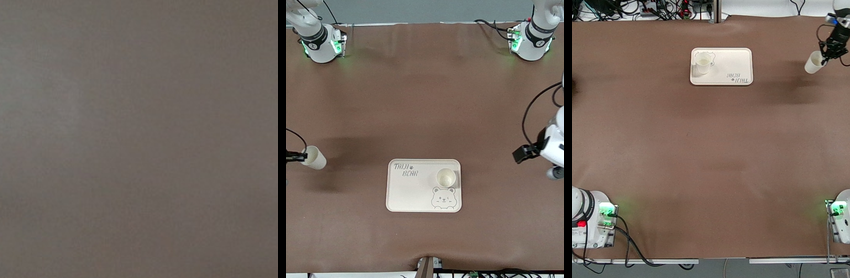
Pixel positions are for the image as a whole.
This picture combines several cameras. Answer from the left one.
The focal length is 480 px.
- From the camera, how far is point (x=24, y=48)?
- around 503mm
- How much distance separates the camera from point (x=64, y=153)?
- around 498mm
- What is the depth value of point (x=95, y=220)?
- around 494mm
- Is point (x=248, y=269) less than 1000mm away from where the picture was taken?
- yes
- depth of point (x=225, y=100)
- around 485mm
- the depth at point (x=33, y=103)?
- around 501mm
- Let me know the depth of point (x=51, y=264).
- around 497mm
